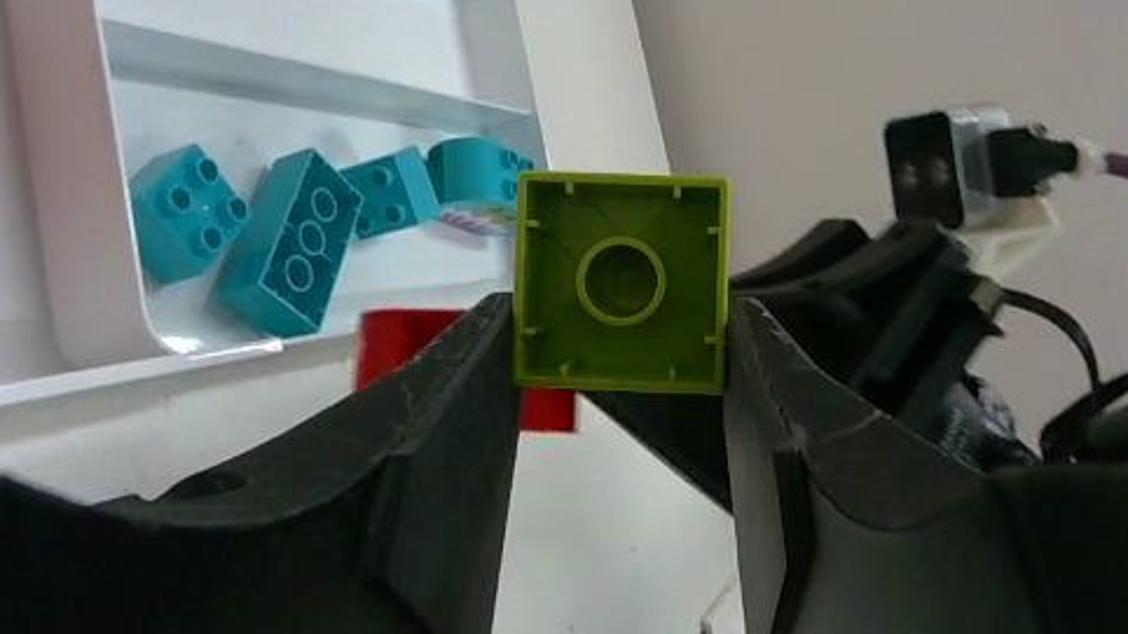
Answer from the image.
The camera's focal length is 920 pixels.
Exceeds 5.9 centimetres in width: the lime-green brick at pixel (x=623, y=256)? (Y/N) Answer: N
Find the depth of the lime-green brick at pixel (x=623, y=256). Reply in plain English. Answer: The lime-green brick at pixel (x=623, y=256) appears at a camera distance of 14.0 centimetres.
